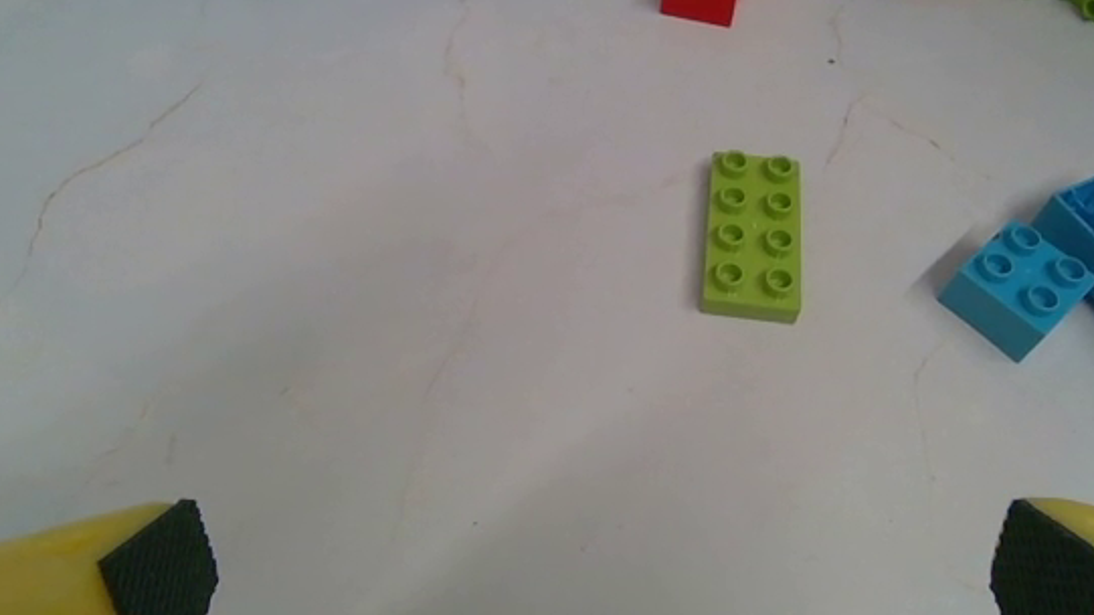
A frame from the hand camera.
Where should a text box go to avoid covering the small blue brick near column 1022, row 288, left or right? left
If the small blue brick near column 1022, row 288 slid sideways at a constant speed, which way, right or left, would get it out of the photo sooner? right
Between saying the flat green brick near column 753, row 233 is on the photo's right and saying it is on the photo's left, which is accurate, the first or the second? the first
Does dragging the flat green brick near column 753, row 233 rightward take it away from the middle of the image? yes
